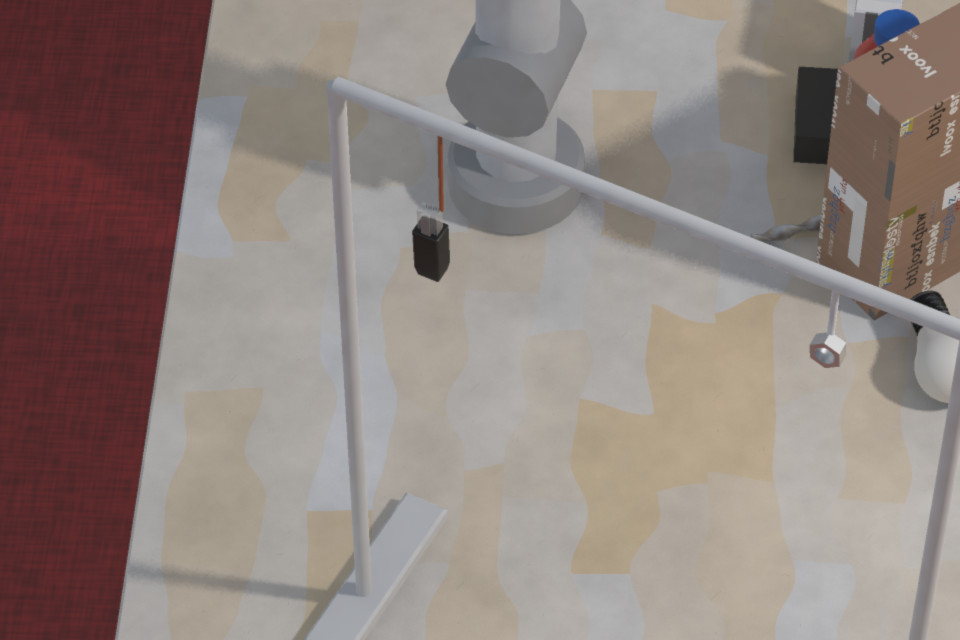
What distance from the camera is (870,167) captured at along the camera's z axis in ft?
6.744

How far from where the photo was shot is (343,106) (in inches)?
65.26

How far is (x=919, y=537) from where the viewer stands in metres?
2.030

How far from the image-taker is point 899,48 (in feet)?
6.701

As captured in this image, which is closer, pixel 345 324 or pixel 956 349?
pixel 345 324

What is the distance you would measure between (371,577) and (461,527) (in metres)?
0.074

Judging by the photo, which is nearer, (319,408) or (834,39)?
(319,408)

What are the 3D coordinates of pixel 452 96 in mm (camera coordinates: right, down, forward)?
(-18, -147, 2119)

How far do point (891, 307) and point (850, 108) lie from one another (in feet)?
1.675

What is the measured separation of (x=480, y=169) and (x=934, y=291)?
317 millimetres

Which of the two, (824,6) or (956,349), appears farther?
(824,6)

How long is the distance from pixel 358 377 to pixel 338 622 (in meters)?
0.214

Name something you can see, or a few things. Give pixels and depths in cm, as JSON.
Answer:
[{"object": "plug", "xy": [430, 243], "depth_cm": 169.0}, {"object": "nut", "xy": [827, 350], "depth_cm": 160.4}]

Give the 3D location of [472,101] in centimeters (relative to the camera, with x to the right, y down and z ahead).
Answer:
(-0.5, -14.3, 211.6)

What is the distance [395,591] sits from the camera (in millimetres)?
1998

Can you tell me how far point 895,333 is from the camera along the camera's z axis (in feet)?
7.013

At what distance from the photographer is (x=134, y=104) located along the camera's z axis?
330.5cm

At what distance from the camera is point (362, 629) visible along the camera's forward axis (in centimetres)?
197.3
